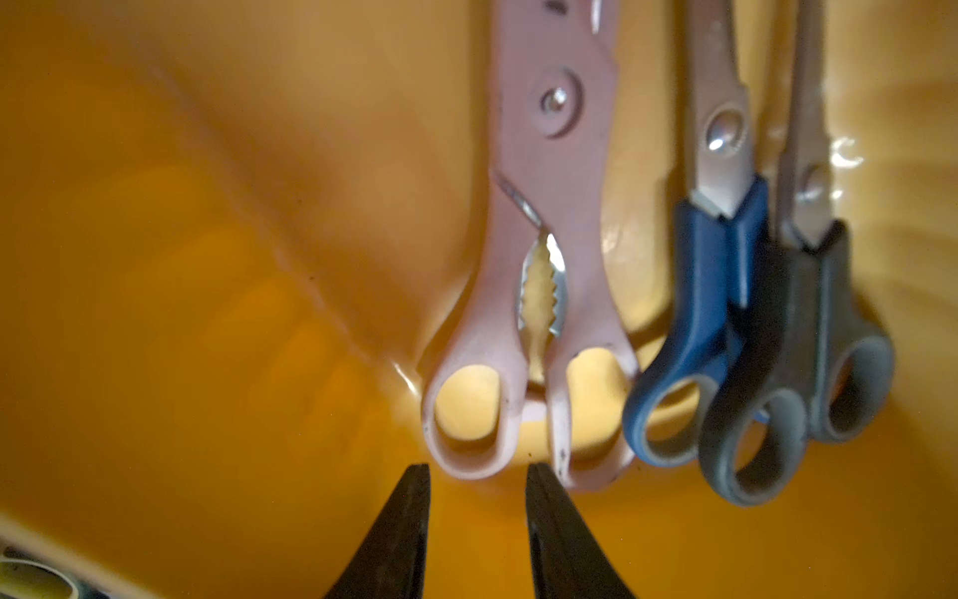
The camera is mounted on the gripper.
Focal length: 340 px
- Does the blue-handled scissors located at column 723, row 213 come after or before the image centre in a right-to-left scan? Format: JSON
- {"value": "before"}
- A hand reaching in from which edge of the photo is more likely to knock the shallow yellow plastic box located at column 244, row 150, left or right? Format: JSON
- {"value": "left"}
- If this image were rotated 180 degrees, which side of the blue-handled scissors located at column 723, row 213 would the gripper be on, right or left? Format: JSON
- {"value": "right"}
